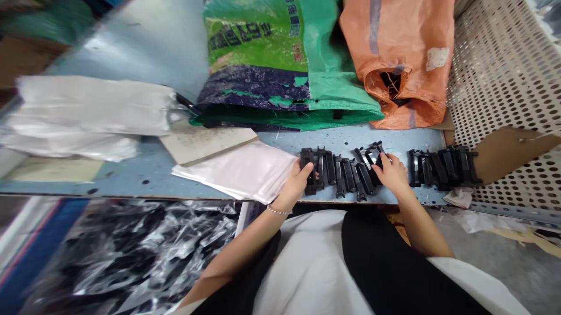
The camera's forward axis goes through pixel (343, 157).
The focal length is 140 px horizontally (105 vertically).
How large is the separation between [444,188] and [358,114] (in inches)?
17.65

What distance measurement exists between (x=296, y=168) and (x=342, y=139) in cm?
20.2

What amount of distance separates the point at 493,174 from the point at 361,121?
45.1 centimetres

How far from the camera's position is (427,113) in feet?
1.87

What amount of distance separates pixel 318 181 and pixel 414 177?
316mm

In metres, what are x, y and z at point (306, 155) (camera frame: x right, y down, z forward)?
(-0.094, -0.007, 0.355)

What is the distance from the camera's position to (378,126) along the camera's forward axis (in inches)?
19.60

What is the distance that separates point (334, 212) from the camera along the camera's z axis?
1.452 ft

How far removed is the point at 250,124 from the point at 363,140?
34.6cm

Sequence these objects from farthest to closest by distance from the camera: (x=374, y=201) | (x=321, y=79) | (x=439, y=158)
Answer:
1. (x=439, y=158)
2. (x=374, y=201)
3. (x=321, y=79)

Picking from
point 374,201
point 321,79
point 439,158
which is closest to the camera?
point 321,79

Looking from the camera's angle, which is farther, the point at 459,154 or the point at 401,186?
the point at 459,154

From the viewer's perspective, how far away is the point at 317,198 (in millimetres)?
396

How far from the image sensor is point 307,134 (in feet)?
1.49

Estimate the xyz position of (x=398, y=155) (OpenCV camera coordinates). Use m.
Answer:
(0.197, -0.014, 0.489)

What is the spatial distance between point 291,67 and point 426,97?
481mm

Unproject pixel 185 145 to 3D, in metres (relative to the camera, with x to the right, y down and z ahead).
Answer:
(-0.401, -0.042, 0.351)

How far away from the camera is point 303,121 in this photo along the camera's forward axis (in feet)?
1.48

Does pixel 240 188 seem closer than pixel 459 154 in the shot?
Yes

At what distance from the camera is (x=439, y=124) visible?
21.85 inches

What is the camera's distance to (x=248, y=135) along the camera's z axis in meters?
0.39

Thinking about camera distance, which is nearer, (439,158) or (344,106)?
(344,106)

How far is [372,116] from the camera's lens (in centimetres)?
50.1
